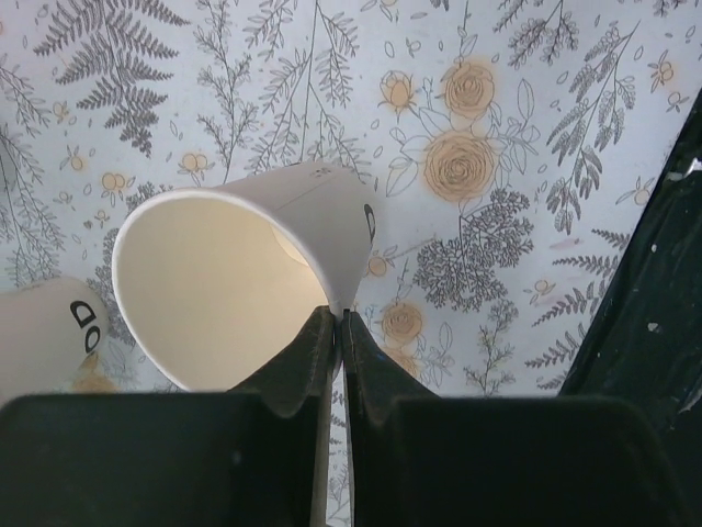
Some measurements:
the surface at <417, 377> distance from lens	30.0 cm.
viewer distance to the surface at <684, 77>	21.9 cm.
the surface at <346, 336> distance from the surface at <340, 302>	2.3 cm.
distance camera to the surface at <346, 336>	11.7 cm.
